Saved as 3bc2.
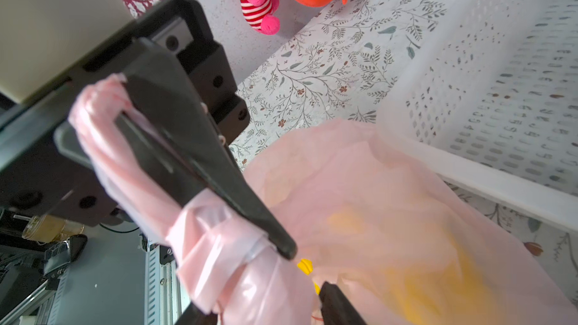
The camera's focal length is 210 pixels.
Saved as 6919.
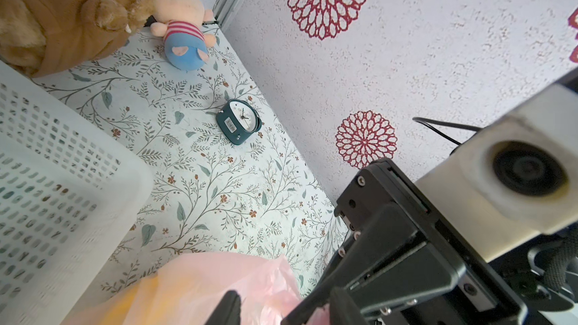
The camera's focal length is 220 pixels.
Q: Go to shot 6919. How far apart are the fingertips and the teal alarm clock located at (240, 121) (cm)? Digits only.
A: 43.9
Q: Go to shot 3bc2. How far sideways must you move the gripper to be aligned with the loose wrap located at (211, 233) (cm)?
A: left 1.7
